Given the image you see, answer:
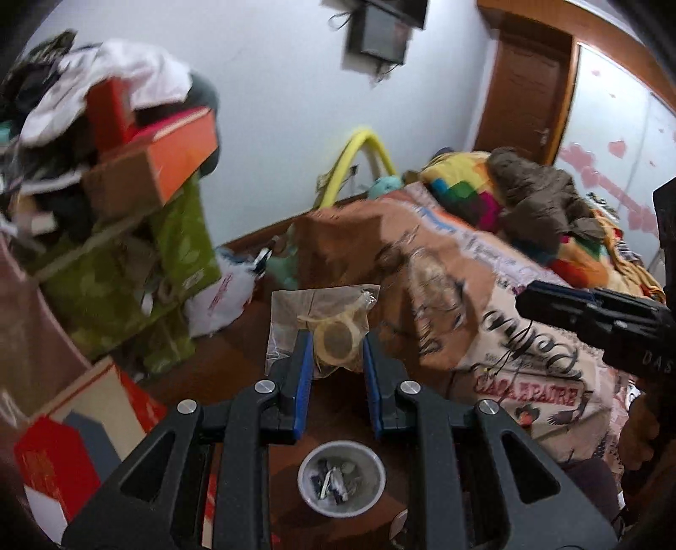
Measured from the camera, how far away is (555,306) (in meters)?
0.10

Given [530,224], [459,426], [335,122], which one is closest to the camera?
[459,426]

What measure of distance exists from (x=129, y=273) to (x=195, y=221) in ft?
0.60

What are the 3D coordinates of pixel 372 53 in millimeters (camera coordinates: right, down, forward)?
(164, -1064, 914)

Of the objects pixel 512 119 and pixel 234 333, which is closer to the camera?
pixel 234 333

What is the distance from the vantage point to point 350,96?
111.4 cm

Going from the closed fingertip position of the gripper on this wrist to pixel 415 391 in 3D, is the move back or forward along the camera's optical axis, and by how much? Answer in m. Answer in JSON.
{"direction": "back", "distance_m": 0.056}

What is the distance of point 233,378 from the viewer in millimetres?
734

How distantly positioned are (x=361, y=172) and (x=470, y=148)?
200.2 centimetres

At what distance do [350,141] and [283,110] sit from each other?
0.47 meters

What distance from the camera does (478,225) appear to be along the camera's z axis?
80.2cm

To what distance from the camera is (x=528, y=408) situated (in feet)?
1.14

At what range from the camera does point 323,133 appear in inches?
45.53

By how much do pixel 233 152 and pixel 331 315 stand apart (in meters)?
1.01

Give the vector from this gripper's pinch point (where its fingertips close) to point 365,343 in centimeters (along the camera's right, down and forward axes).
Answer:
(1.2, -0.5, -2.3)

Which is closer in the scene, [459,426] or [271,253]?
[459,426]

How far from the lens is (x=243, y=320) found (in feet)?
2.99

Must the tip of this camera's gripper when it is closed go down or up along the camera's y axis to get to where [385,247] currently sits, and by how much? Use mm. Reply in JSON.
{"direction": "up", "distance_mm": 82}

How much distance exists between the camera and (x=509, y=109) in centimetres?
200.4

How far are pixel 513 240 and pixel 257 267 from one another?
3.198ft

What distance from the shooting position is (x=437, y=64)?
4.528 feet

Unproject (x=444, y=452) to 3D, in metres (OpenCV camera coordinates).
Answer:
(0.026, 0.045, 0.049)

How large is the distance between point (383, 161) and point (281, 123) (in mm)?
775

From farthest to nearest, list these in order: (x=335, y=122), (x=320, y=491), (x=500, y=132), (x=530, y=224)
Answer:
(x=500, y=132)
(x=335, y=122)
(x=530, y=224)
(x=320, y=491)

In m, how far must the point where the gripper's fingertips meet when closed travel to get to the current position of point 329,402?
0.70

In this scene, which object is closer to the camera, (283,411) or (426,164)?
(283,411)

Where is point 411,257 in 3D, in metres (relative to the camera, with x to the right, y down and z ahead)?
(0.131, -0.028, 0.457)
